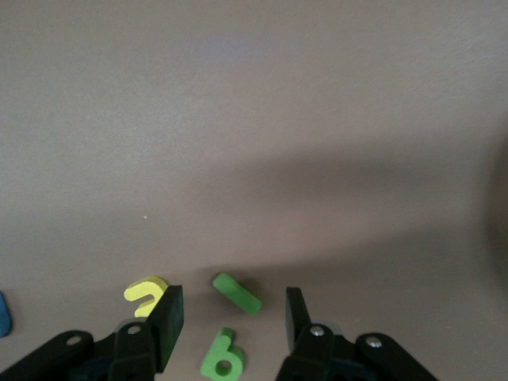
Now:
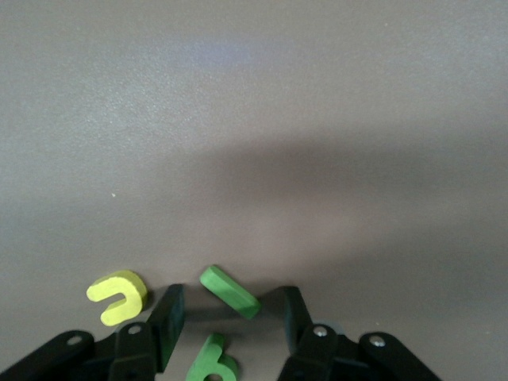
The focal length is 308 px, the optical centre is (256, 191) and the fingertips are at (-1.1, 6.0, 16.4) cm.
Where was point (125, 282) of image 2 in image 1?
[154, 286]
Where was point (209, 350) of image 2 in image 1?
[220, 340]
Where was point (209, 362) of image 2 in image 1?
[220, 350]
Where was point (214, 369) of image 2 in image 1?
[224, 356]
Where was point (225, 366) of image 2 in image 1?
[233, 354]
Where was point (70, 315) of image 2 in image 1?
[111, 312]
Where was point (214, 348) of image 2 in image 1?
[224, 339]
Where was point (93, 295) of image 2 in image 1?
[128, 296]
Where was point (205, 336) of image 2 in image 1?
[217, 329]
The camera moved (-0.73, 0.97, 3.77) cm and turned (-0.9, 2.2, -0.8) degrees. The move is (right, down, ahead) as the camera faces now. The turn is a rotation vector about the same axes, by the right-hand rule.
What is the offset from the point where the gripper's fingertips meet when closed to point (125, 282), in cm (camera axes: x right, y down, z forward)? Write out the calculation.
Match in image 1: (154, 286)
Lens distortion: small
With the camera's turn undone = (154, 286) rotated by (0.9, -2.2, 0.8) degrees = (140, 280)
Parallax in x = 140 − 125 = 15 px
Pixels from centre = 140 − 256 = -116 px
Depth = (focal length × move right − pixels from centre × move ahead) ÷ parallax = (308 × (-0.73) − (-116) × 3.77) ÷ 15 = (-224.84 − (-437.32)) ÷ 15 = 212.48 ÷ 15 = 14.2 cm
Right of the camera = (x − centre x) × depth ÷ focal length = (125 − 256) × 14.2 ÷ 308 = -6.0 cm
Down from the camera = (y − centre y) × depth ÷ focal length = (282 − 191) × 14.2 ÷ 308 = 4.2 cm
Offset = (right, down, depth) − fingertips = (-6.0, 4.2, 14.2) − (-1.1, 6.0, 16.4) = (-4.9, -1.8, -2.2) cm
Is that point where the fingertips would close? no
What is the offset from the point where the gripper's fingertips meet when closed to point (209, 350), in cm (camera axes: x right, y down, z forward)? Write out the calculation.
Match in image 1: (220, 340)
Lens distortion: small
With the camera's turn undone = (220, 340) rotated by (0.9, -2.2, 0.8) degrees = (206, 334)
Parallax in y = 334 − 350 = -16 px
Pixels from centre = 334 − 191 = 143 px
Depth = (focal length × move down − pixels from centre × move ahead) ÷ parallax = (308 × 0.97 − 143 × 3.77) ÷ (-16) = (298.76 − 539.11) ÷ (-16) = -240.35 ÷ (-16) = 15.0 cm
Right of the camera = (x − centre x) × depth ÷ focal length = (209 − 256) × 15.0 ÷ 308 = -2.3 cm
Down from the camera = (y − centre y) × depth ÷ focal length = (350 − 191) × 15.0 ÷ 308 = 7.7 cm
Offset = (right, down, depth) − fingertips = (-2.3, 7.7, 15.0) − (-1.1, 6.0, 16.4) = (-1.2, 1.7, -1.4) cm
Is that point where the fingertips would close? maybe
